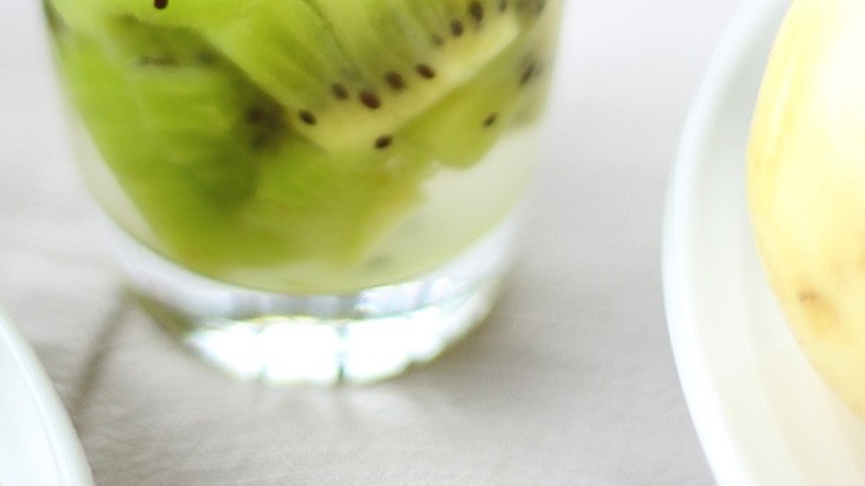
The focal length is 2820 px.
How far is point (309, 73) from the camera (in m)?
0.31
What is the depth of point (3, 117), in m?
0.36
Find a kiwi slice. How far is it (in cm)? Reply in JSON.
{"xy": [367, 31], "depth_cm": 30.8}
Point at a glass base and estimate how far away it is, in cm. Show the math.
Location: (320, 320)
Edge pixels: (155, 318), (486, 314)
Span in pixels = sqrt((486 - 155)**2 + (318 - 314)**2) = 331 px
True span ~ 3.9 cm
Depth = focal length * true span / span in pixels = 2820 * 3.9 / 331 = 33.2 cm
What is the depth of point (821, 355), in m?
0.28
